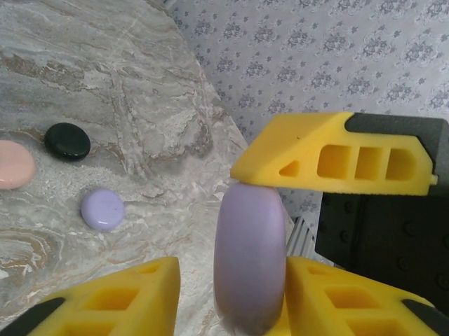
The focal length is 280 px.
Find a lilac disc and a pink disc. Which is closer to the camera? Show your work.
Lilac disc: at (102, 208), depth ≈ 31.5 cm
Pink disc: at (10, 164), depth ≈ 25.9 cm
Comparison: 25.9 < 31.5
Closer: pink disc
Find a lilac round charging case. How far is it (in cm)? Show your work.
Position in the image: (251, 245)
Opposite edges: (214, 257), (285, 261)
Span in the image = √((285 - 214)² + (261 - 257)²) = 71 px
Physical span ≈ 1.9 cm
Depth = focal length × physical span / span in the image = 280 × 1.9 / 71 = 7.5 cm
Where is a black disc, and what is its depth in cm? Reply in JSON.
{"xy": [67, 141], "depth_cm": 31.5}
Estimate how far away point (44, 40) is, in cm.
37.1
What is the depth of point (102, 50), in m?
0.449
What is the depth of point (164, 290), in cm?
7.2
